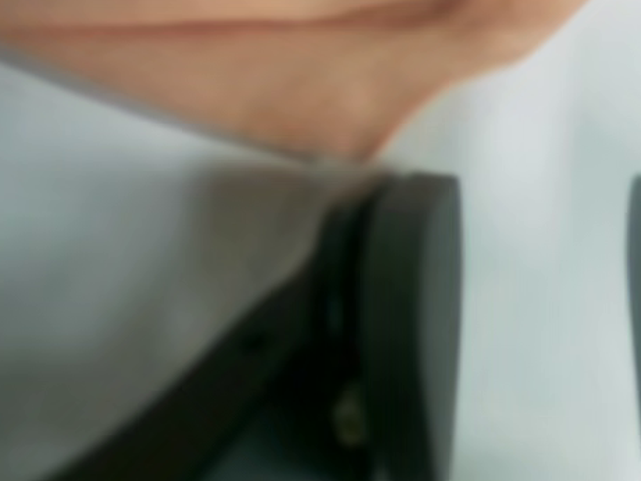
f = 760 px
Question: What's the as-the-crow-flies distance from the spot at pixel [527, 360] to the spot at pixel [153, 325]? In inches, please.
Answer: 2.9 in

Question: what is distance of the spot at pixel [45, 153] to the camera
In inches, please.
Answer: 6.2 in

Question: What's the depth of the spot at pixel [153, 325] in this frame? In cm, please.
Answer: 15.6 cm

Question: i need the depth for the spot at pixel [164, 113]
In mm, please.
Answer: 156 mm

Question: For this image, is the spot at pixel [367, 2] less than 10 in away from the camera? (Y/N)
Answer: Y

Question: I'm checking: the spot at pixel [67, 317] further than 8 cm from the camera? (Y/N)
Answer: Y

